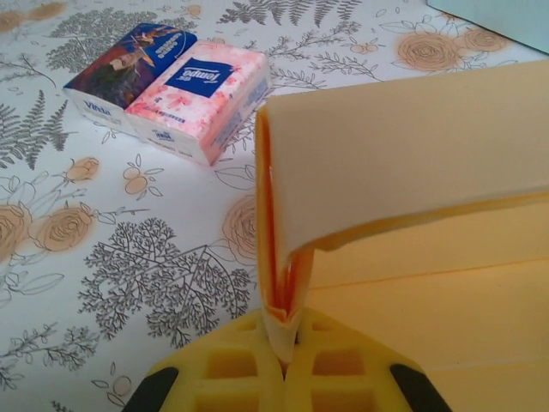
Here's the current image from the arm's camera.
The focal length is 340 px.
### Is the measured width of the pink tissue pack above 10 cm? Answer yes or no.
no

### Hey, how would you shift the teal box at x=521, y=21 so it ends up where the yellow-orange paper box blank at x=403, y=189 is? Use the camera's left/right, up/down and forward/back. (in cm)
14.0 cm left, 11.9 cm down, 16.5 cm back

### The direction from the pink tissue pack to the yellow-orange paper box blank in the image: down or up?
down

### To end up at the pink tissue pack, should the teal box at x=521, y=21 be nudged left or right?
left

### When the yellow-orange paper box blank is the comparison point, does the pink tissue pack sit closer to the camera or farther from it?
farther

